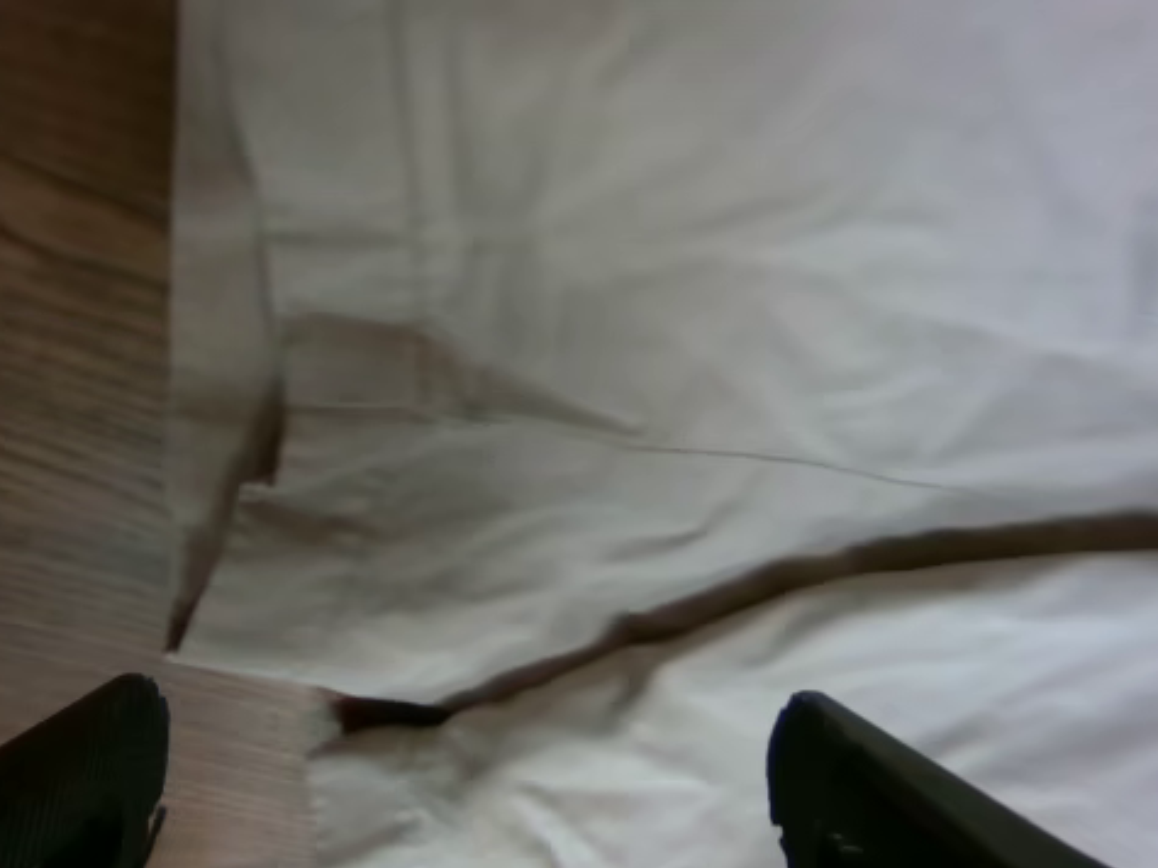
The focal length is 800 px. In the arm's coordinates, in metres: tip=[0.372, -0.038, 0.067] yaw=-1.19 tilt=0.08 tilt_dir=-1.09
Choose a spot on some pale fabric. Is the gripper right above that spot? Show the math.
Pale fabric: at (1049, 669)
Going straight down, the gripper lands at: (442, 445)
Gap right in the picture: about 0.158 m
Gap up in the picture: about -0.070 m
Picture right, in the arm's axes = (cos(yaw), sin(yaw)) = (cos(-1.19), sin(-1.19)) = (0.372, -0.928)
Picture up, in the arm's axes = (-sin(yaw), cos(yaw)) = (0.928, 0.372)
Move = gap right * picture right + gap up * picture up = 0.158 * (0.372, -0.928) + (-0.070) * (0.928, 0.372) = (-0.006, -0.173) m
Goal = tip + move = (0.372, -0.038) + (-0.006, -0.173) = (0.366, -0.211) m
Distance to move = sqrt((-0.006)^2 + (-0.173)^2) = 0.173 m
Lined up (within 0.02 m)? 0.173 >= 0.02, so no
